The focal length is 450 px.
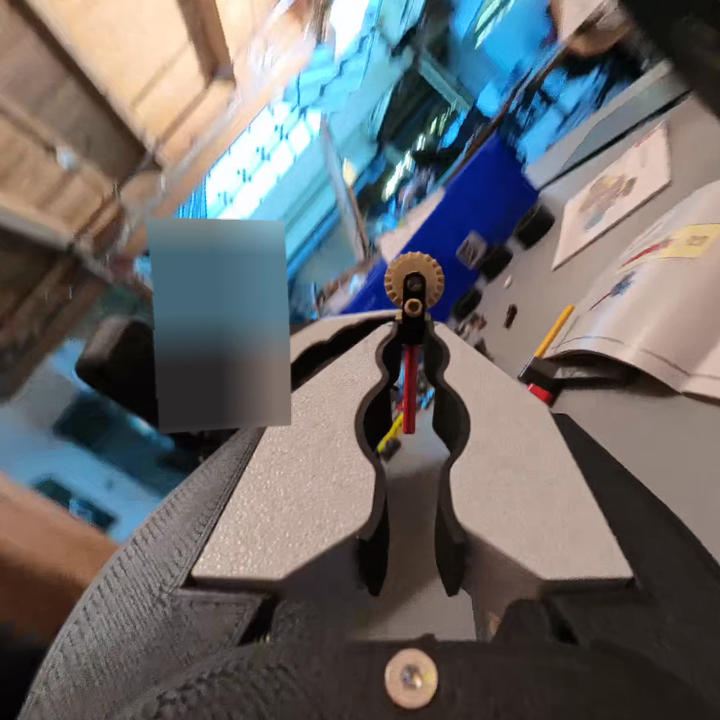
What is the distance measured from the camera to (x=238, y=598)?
6.3 cm

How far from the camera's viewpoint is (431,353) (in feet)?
0.403

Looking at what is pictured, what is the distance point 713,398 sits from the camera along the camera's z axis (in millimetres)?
145

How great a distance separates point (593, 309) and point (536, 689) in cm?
22.1

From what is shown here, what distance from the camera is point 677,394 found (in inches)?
6.34

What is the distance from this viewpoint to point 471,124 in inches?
154.67

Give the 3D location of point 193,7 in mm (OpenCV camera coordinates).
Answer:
(-1425, -3159, 4288)

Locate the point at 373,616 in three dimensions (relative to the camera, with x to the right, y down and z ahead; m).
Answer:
(0.010, 0.144, 0.251)

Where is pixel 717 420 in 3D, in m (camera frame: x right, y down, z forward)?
(0.123, 0.021, 0.138)

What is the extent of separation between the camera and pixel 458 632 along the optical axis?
182 millimetres

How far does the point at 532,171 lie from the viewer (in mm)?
790

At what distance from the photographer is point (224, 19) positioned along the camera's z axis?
13.943ft

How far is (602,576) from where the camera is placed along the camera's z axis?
59 millimetres

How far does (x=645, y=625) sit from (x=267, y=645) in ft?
0.156

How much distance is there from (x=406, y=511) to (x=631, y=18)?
1.066ft
